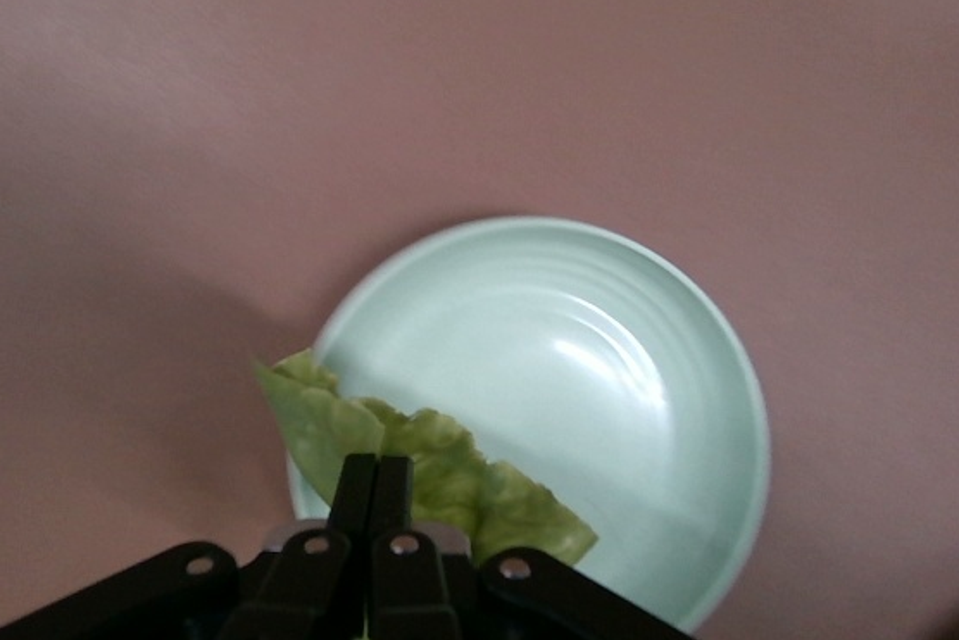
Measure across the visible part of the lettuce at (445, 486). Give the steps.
Real size ≈ 9.1 cm
Edges: (271, 405), (585, 552)
Apparent size = √((585 − 271)² + (552 − 405)²) = 347 px
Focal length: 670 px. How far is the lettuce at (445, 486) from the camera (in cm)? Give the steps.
Depth = focal length × real size / apparent size = 670 × 9.1 / 347 = 17.6 cm
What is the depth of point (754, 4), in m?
0.30
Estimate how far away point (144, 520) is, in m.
0.30
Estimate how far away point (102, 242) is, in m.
0.30
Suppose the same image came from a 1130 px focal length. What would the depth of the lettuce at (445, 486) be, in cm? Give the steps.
Depth = focal length × real size / apparent size = 1130 × 9.1 / 347 = 29.6 cm
